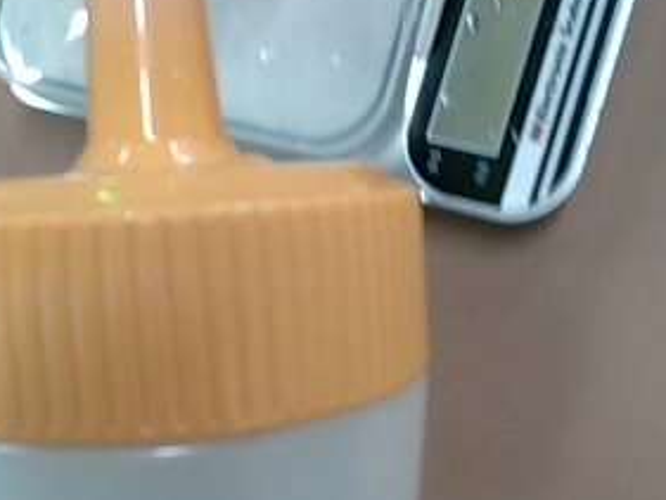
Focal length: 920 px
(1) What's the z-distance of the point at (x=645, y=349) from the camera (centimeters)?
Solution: ~26 cm.
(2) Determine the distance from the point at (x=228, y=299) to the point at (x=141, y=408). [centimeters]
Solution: ~1 cm.
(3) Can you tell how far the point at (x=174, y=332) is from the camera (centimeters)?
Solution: ~7 cm.
